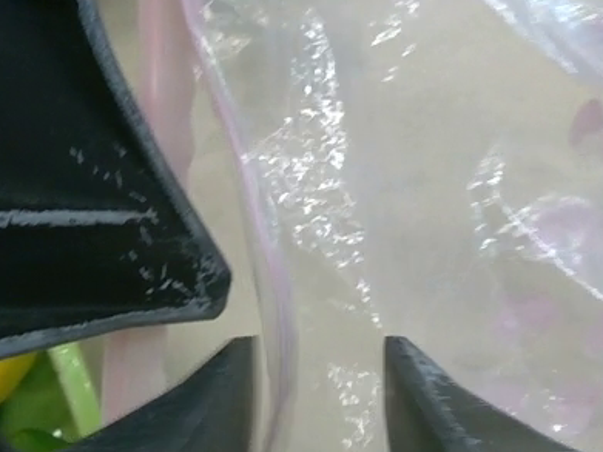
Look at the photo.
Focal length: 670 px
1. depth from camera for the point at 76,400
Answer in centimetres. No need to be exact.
24
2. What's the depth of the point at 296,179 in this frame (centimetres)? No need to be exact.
37
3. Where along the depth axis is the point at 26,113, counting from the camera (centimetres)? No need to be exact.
11
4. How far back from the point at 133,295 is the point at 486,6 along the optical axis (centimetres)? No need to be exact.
28
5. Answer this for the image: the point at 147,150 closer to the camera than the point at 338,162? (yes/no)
yes
